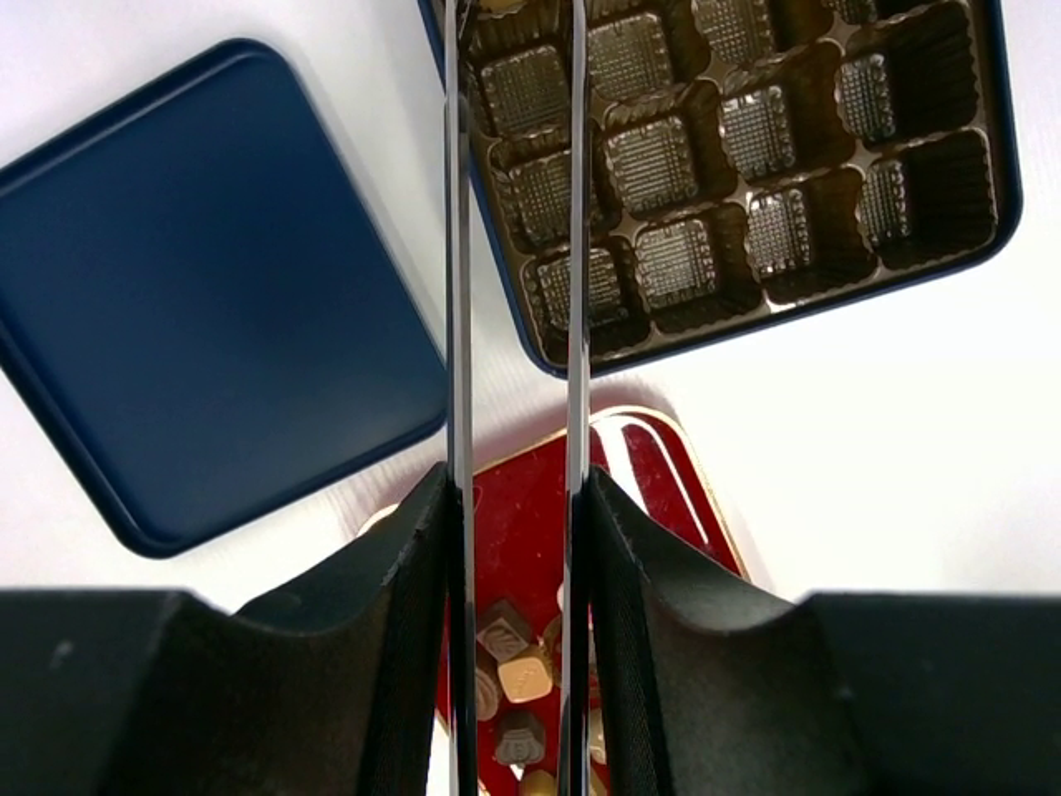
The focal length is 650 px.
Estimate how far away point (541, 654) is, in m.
0.326
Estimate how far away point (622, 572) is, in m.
0.088
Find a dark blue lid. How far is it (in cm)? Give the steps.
Pixel: (216, 344)
Edge pixels: (95, 117), (295, 498)
Apparent span = sqrt((295 - 95)^2 + (498 - 117)^2) = 430 px
True span: about 19.0 cm
Distance = focal length * true span / apparent span = 650 * 19.0 / 430 = 28.7 cm
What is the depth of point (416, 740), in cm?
8.4
